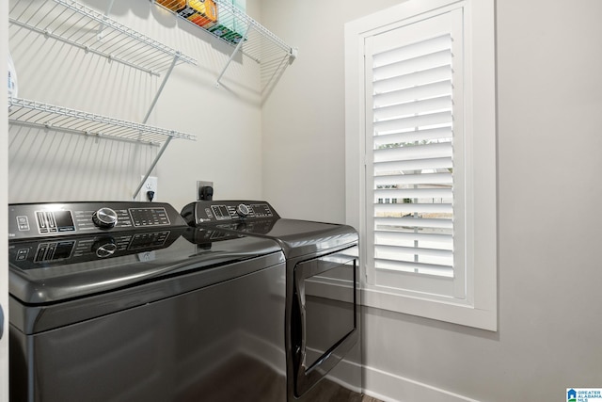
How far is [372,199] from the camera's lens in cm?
168

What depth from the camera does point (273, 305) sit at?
970 mm

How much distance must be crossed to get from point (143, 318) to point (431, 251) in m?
1.31

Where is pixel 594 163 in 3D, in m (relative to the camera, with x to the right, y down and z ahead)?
(1.18, -0.15, 1.19)

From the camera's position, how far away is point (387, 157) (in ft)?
5.34

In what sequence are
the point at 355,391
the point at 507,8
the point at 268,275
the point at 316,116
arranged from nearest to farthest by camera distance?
1. the point at 268,275
2. the point at 507,8
3. the point at 355,391
4. the point at 316,116

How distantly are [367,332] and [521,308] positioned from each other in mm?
773

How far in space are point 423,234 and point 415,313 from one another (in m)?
0.42

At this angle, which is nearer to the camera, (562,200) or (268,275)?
(268,275)

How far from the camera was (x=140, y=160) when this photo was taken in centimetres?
145

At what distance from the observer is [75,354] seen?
0.53 meters

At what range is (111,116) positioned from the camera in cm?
132

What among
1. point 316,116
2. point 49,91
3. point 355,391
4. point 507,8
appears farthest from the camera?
point 316,116

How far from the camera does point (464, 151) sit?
1.43 m

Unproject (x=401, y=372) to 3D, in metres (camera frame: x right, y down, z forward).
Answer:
(0.55, 0.93, 1.61)

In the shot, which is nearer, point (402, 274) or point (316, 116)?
point (402, 274)

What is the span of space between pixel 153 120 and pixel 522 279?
1882 mm

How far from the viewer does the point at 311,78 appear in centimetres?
194

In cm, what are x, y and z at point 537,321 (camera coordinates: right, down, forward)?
(102, 52, 128)

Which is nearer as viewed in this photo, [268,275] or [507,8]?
[268,275]

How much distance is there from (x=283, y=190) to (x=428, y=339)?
123 centimetres

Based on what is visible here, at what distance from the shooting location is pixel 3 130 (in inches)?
16.1

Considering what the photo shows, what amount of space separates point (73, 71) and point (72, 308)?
1108mm
